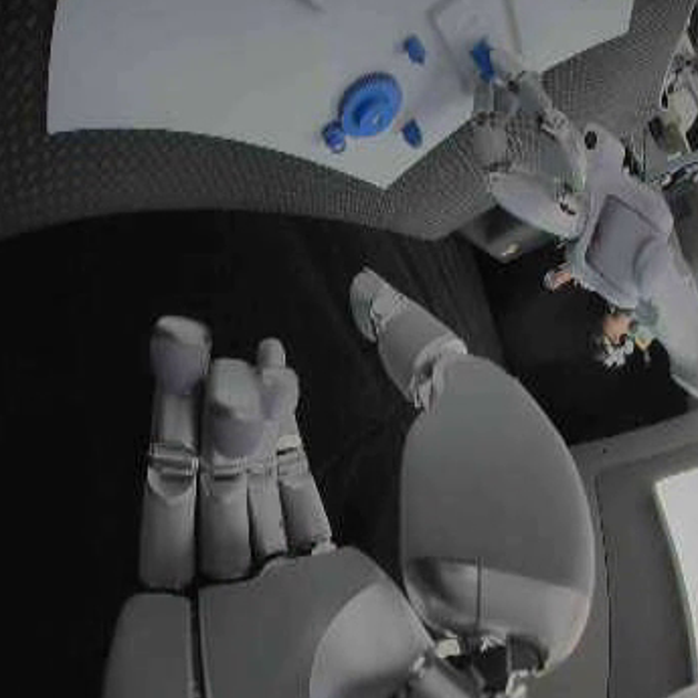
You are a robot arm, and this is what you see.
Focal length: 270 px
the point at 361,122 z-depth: 22 cm.
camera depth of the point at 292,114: 21 cm.
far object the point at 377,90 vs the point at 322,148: The point at 322,148.
